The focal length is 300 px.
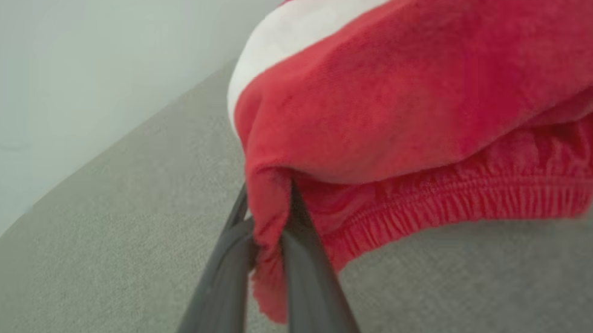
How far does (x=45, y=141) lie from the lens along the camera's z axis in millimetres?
411

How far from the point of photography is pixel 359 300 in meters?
0.133

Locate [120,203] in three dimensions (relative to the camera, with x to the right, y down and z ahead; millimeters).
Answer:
(-139, 30, 223)

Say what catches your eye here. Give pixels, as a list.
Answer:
- ribbed elastic waistband (453,202)

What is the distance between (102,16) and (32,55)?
0.105 meters

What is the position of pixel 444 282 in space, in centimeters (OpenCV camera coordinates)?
(5.9, 4.7, 12.7)

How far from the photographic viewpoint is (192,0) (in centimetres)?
39.1

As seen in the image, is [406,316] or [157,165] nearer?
[406,316]

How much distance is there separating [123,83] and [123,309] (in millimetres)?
359

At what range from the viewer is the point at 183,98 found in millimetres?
277

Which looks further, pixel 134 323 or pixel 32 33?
pixel 32 33

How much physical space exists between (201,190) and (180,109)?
0.109 metres

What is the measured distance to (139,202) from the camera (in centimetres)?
21.5

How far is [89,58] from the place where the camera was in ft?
1.220

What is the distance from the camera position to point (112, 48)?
379 millimetres

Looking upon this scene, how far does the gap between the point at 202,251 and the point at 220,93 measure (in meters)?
0.141

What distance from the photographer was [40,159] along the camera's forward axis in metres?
0.424

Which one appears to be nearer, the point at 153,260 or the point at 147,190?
the point at 153,260
